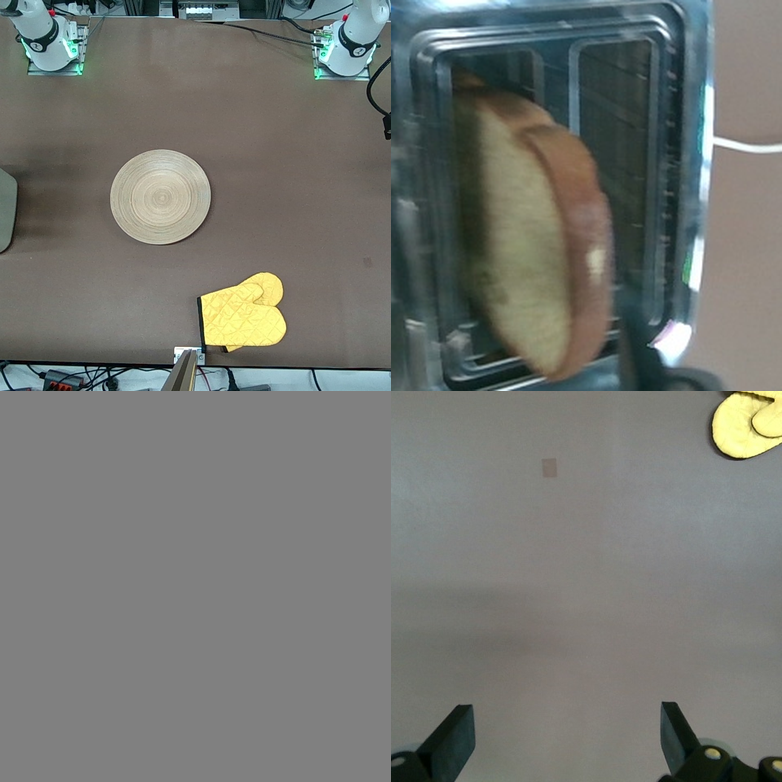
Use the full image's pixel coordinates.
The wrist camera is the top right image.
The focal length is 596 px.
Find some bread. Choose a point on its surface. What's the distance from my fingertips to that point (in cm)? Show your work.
Where the fingertips would meet: pixel (515, 334), depth: about 16.4 cm
Bread: pixel (526, 230), depth: about 22.0 cm
Ahead = object depth - fingertip depth = 22.0 - 16.4 = 5.6 cm
Right of the fingertips: about 0.1 cm
Down from the fingertips: about -1.8 cm
Total distance = sqrt(ahead^2 + right^2 + down^2) = sqrt(5.6^2 + 0.1^2 + (-1.8)^2) = 5.9 cm
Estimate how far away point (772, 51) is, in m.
0.512
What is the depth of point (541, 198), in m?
0.210
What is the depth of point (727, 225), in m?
0.546
